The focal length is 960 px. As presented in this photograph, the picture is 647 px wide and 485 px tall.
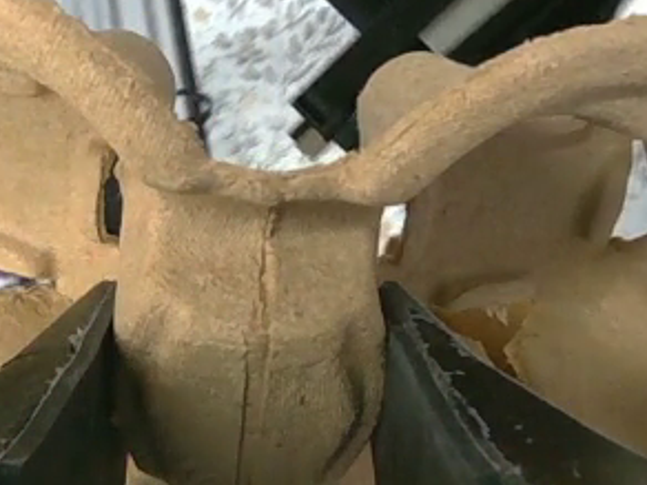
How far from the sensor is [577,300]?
164mm

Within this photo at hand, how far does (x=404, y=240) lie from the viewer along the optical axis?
14.5cm

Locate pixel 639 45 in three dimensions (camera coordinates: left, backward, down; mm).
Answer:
(-35, -108, -22)

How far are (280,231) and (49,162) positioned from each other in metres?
0.06

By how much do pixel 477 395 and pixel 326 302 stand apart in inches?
1.08

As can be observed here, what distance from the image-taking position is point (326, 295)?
118 millimetres

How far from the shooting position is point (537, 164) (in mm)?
145

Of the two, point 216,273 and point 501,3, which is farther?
point 501,3

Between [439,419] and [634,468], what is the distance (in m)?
0.02

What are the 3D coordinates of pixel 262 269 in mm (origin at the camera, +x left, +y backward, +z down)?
(8, -116, 3)

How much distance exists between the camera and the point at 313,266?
117 millimetres

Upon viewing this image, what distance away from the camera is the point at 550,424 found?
8.9 cm

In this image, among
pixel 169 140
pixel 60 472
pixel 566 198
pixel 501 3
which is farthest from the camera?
pixel 501 3

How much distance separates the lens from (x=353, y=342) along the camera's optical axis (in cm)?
12.2

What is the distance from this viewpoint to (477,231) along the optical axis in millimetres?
152

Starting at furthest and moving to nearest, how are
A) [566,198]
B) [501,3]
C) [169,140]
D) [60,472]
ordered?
1. [501,3]
2. [566,198]
3. [169,140]
4. [60,472]

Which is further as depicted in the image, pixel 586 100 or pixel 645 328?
pixel 645 328

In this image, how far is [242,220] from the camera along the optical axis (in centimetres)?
11.3

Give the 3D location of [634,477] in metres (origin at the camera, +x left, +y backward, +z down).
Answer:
(-0.023, -0.076, 0.018)

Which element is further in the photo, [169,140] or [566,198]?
[566,198]

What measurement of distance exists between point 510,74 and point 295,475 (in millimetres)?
59

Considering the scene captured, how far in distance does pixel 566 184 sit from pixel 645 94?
35 millimetres
